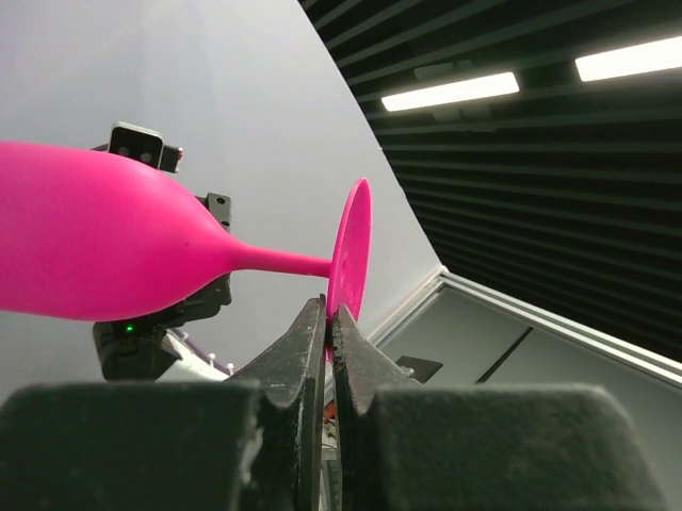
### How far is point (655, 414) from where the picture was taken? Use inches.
approximately 88.4 inches

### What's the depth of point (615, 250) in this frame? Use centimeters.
approximately 223.5 centimeters

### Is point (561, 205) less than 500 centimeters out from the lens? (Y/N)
Y

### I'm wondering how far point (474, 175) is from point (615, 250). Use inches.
approximately 36.8 inches

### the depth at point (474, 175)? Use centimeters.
approximately 274.7 centimeters

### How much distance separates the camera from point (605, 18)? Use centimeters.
approximately 151.8 centimeters

